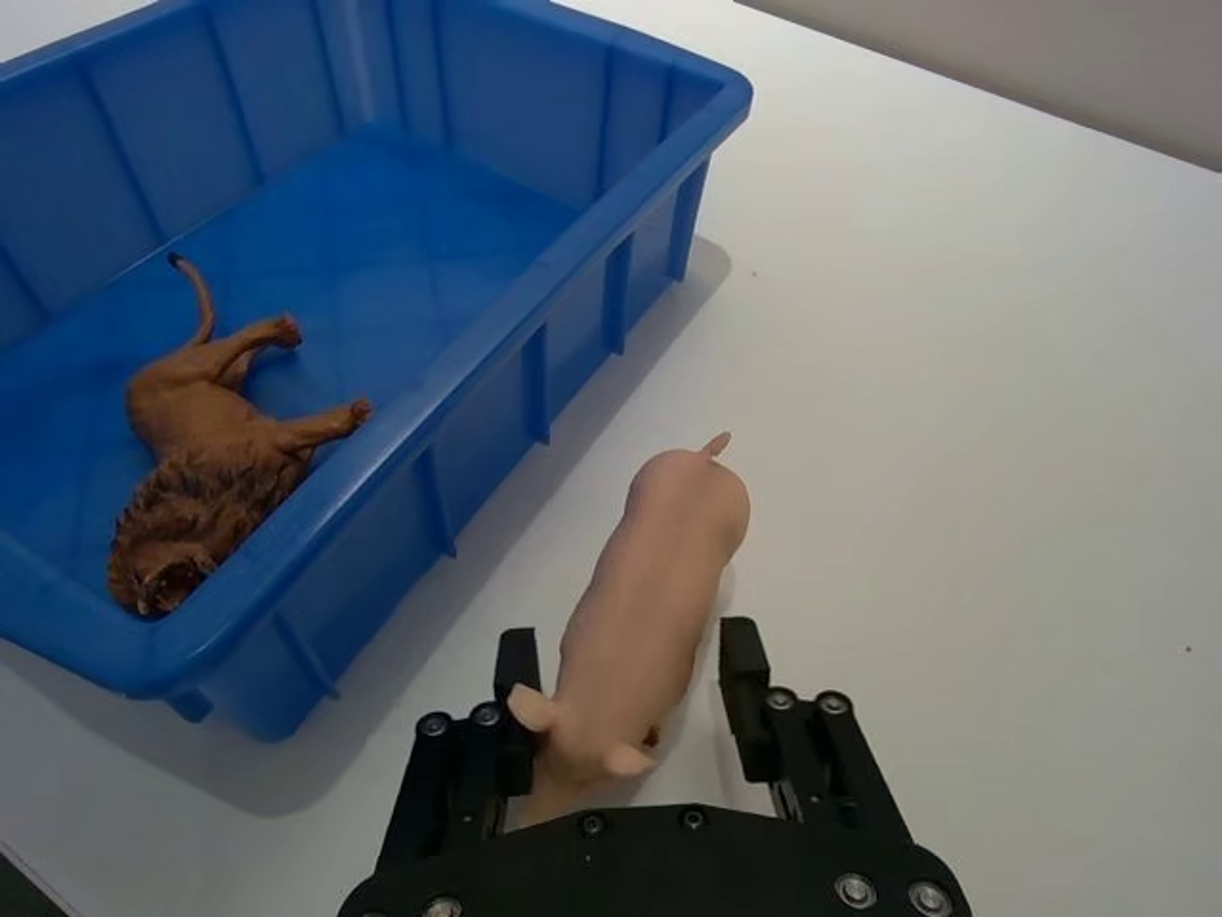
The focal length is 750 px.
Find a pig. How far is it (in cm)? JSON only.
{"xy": [638, 625], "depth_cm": 15.5}
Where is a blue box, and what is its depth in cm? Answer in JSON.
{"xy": [461, 182], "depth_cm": 31.0}
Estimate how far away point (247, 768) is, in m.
0.174
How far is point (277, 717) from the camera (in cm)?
16.8
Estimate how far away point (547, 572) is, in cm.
21.3
